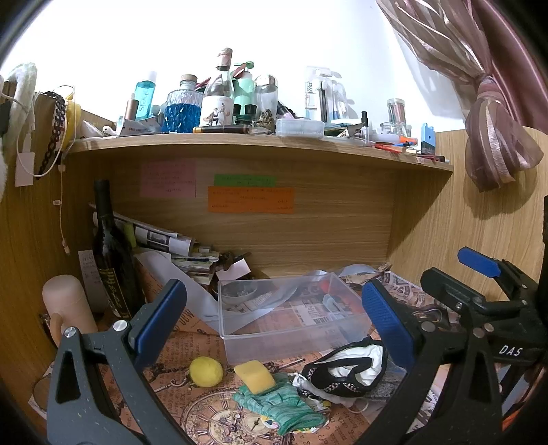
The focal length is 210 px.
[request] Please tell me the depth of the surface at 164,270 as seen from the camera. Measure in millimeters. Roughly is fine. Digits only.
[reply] 338
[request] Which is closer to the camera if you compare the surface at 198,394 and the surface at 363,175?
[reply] surface at 198,394
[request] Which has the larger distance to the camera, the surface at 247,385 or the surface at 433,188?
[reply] surface at 433,188
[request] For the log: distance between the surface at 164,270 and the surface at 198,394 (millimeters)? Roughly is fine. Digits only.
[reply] 223
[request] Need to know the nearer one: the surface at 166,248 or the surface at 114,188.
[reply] surface at 166,248
